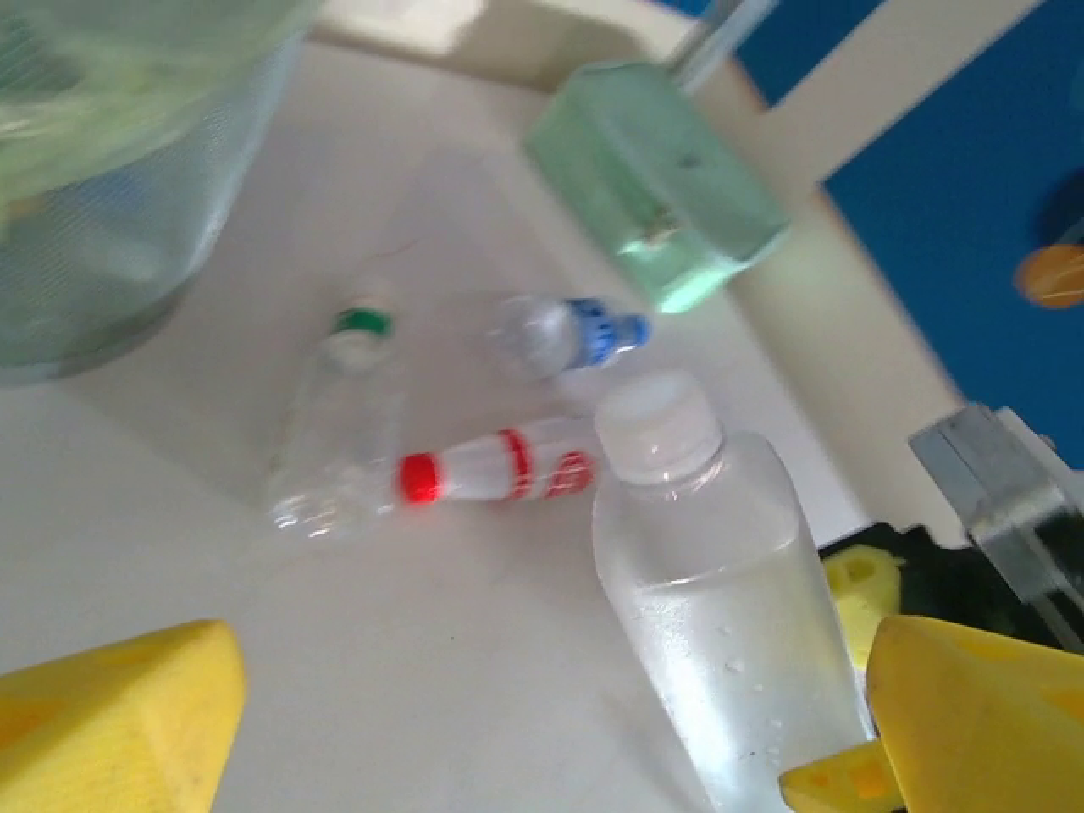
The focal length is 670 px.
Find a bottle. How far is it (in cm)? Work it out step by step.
Pixel: (705, 551)
Opposite edges: (624, 628), (818, 556)
Span in the image = √((818 - 624)² + (628 - 556)²) = 207 px
Actual span ≈ 5.8 cm
Depth = focal length × actual span / span in the image = 670 × 5.8 / 207 = 18.8 cm
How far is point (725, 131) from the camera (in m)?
0.848
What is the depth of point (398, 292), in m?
0.491
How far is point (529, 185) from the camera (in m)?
0.661
